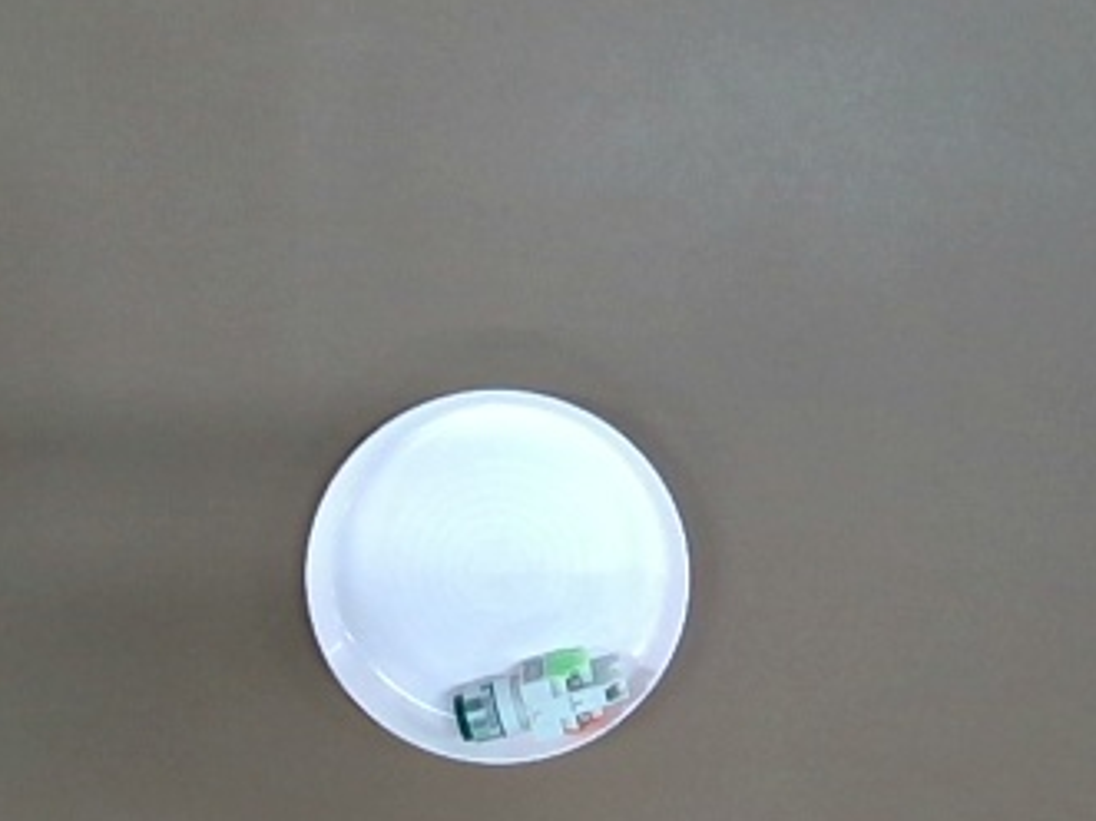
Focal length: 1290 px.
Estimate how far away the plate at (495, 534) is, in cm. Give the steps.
Real span ≈ 18.5 cm
Opposite edges: (306, 577), (687, 577)
Apparent span = 687 - 306 = 381 px
Depth = focal length · real span / apparent span = 1290 · 18.5 / 381 = 62.6 cm
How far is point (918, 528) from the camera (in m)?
0.632
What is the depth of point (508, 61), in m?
0.603
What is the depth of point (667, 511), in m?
0.621
